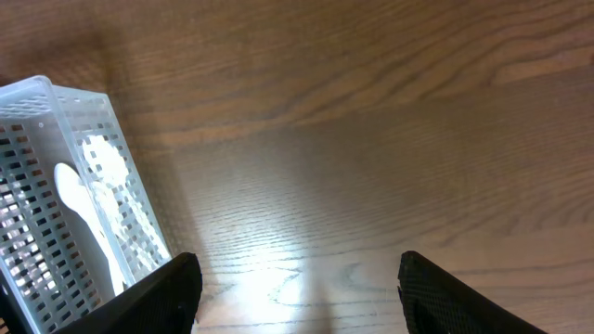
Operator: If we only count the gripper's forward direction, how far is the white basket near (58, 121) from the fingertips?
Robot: About 18.0 centimeters.
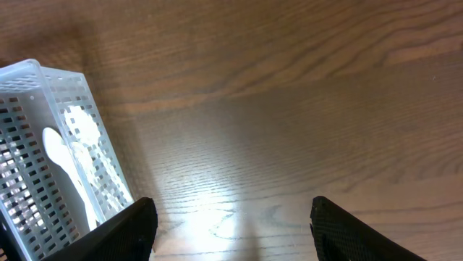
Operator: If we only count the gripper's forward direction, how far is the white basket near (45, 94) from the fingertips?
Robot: About 17.9 centimeters.
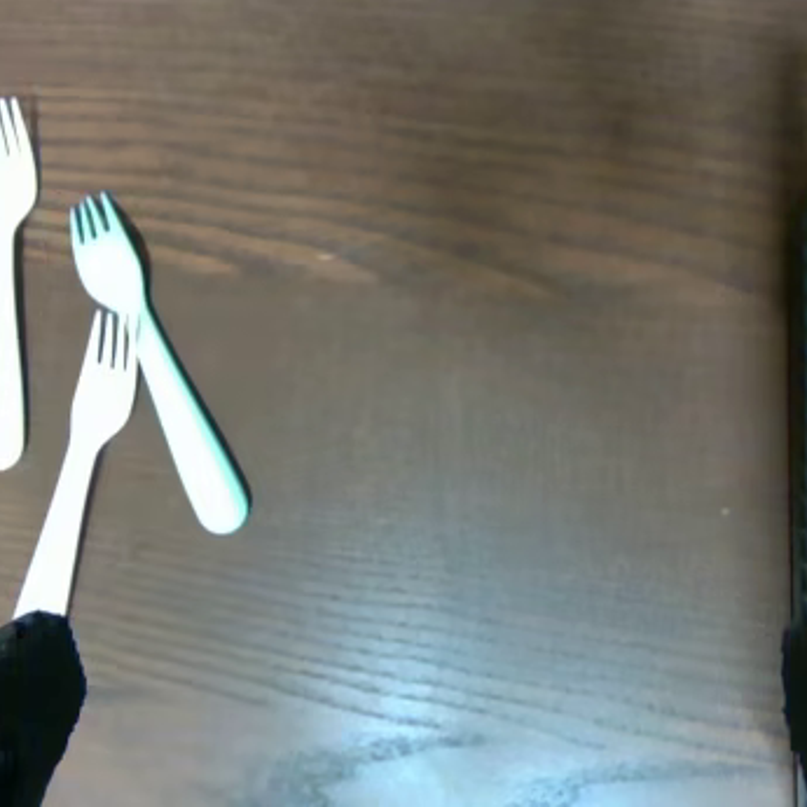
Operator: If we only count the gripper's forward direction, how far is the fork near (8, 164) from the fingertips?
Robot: About 28.1 centimeters.
